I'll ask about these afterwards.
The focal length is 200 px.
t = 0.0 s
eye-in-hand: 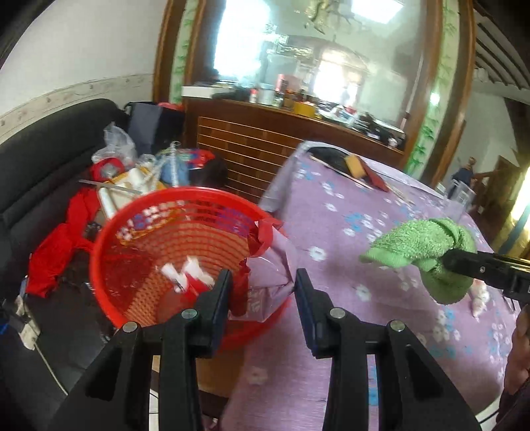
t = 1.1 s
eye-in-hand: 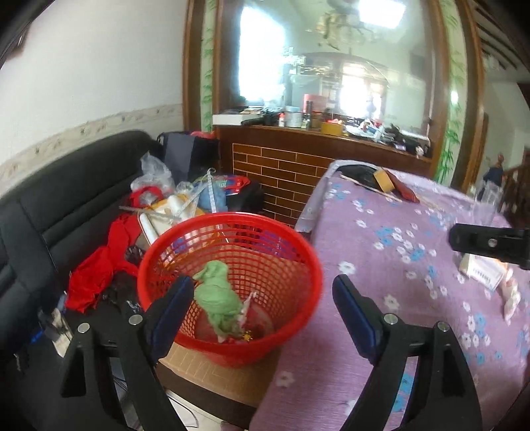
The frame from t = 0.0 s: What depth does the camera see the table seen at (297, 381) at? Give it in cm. 12.9
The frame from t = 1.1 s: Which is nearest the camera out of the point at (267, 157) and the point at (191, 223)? point at (191, 223)
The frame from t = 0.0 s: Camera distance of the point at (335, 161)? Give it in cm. 51.7
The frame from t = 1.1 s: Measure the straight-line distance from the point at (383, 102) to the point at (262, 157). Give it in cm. 74.7
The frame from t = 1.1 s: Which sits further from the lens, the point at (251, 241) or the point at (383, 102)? point at (383, 102)
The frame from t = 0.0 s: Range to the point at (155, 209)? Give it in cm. 23.5
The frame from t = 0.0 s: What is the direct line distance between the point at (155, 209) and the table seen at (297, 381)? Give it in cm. 24.8
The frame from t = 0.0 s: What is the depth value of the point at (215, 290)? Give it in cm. 9.5
